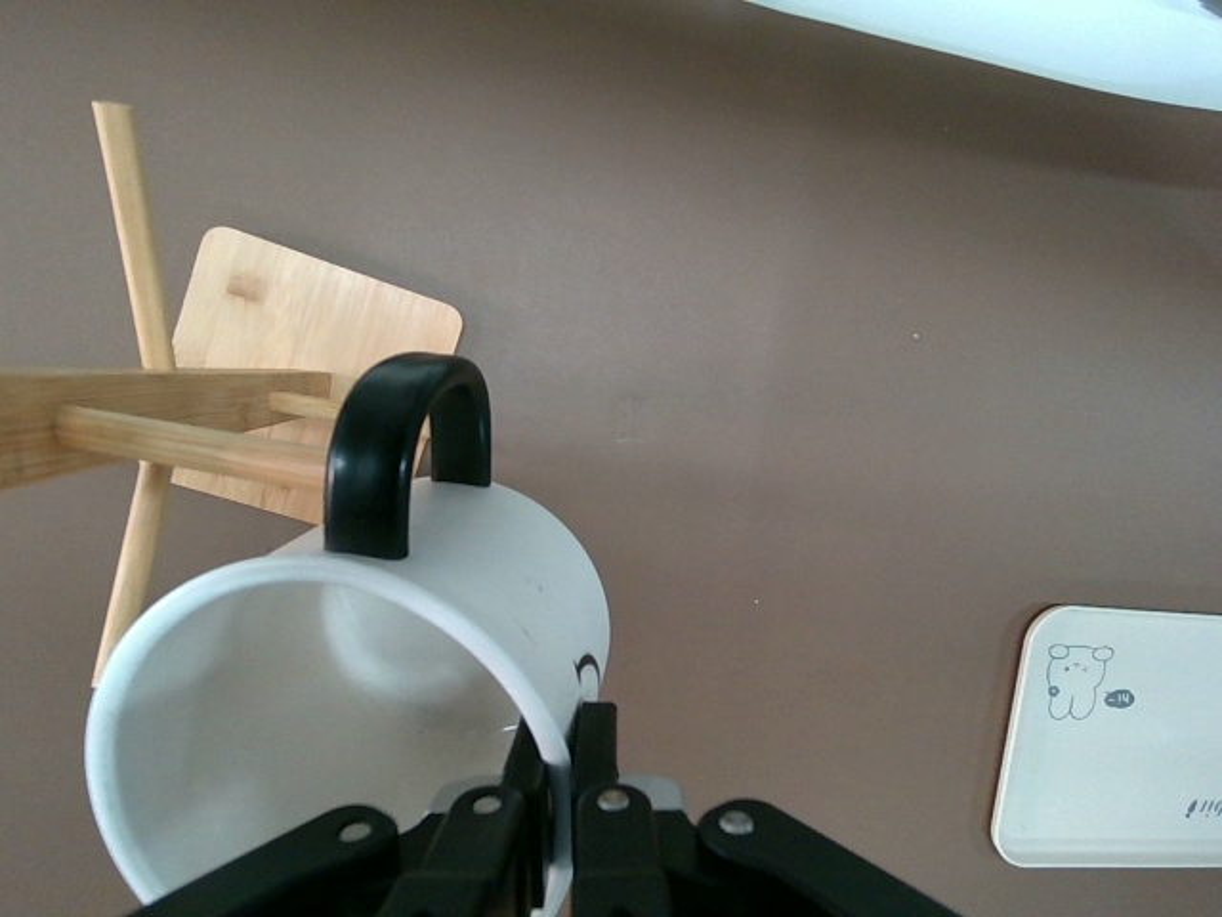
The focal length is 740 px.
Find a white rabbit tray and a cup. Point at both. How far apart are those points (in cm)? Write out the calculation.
White rabbit tray: at (1114, 744), depth ≈ 60.5 cm
Cup: at (316, 677), depth ≈ 19.4 cm
Difference in the image plane ≈ 51.9 cm
Depth difference = 60.5 − 19.4 = 41.1 cm
Straight-line distance = √(difference in the image plane² + depth difference²) = √(51.9² + 41.1²) = 66.2 cm
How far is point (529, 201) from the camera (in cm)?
47.8
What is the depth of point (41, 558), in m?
0.456
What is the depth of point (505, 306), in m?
0.483
